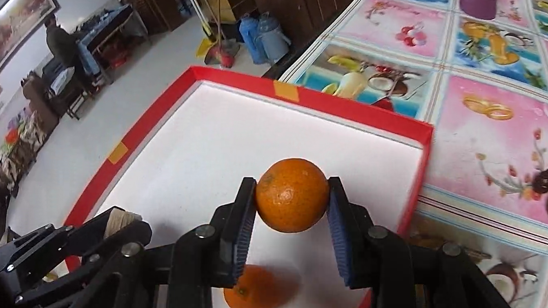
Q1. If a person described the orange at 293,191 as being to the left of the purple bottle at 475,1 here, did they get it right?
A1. yes

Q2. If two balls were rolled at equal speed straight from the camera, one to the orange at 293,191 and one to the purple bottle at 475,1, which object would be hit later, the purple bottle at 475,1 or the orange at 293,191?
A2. the purple bottle

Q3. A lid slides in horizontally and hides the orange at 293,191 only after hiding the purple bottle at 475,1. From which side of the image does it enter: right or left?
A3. right

